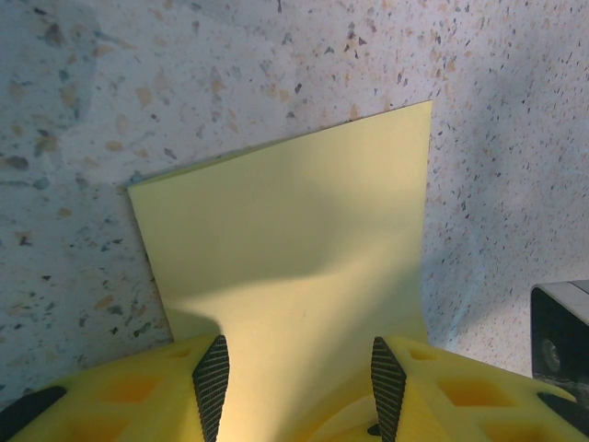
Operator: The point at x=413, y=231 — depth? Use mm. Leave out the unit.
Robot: 133
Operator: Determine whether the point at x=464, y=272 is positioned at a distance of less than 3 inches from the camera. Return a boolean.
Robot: False
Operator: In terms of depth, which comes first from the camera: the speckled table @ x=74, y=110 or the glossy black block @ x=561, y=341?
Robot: speckled table
